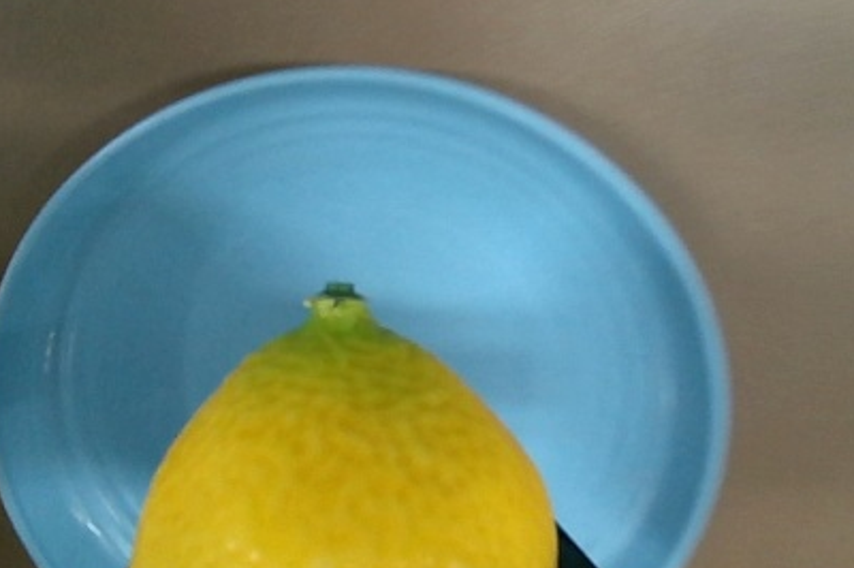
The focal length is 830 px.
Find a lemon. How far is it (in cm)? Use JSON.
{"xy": [344, 562], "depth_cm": 9.3}
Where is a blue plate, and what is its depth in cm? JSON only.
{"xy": [496, 242], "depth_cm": 22.2}
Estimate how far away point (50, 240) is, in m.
0.208
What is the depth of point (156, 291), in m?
0.225
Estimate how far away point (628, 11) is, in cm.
21.4
